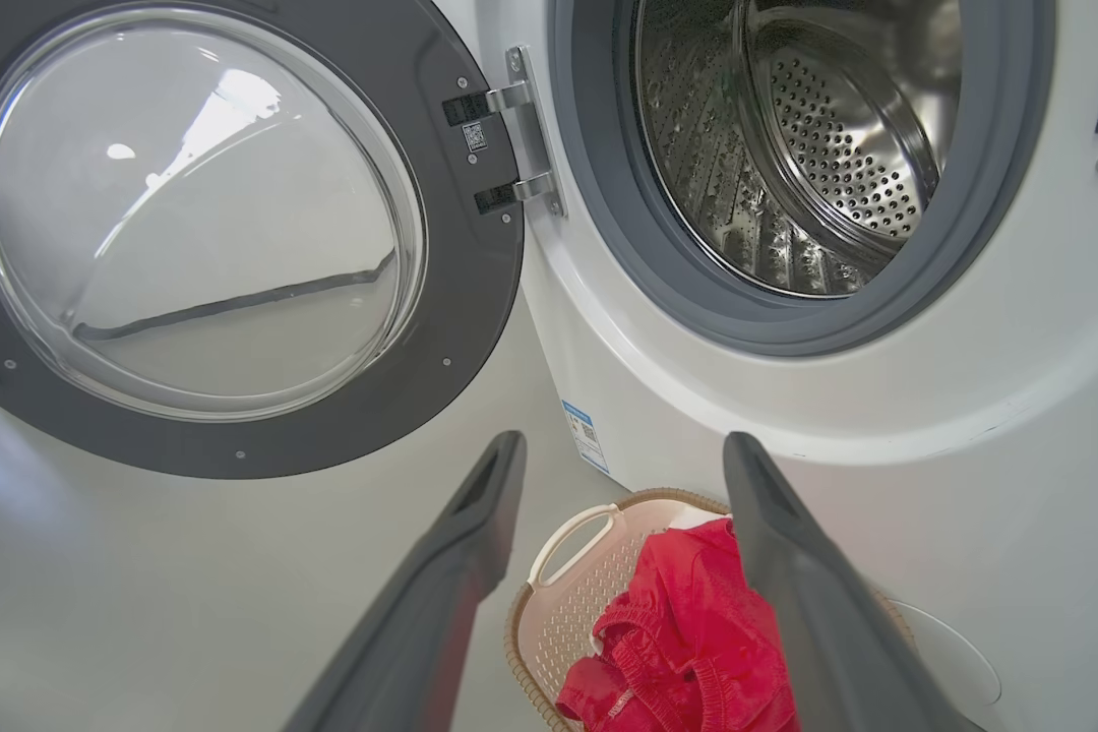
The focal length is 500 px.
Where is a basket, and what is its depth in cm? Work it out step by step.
Position in the image: (556, 608)
Edges: (524, 692), (665, 488)
Apparent size = sqrt((665 - 524)**2 + (692 - 488)**2) = 248 px
Real size ~ 20.3 cm
Depth = focal length * real size / apparent size = 500 * 20.3 / 248 = 40.9 cm
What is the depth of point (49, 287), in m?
0.306
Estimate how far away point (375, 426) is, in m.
0.471
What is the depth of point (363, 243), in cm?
39.3
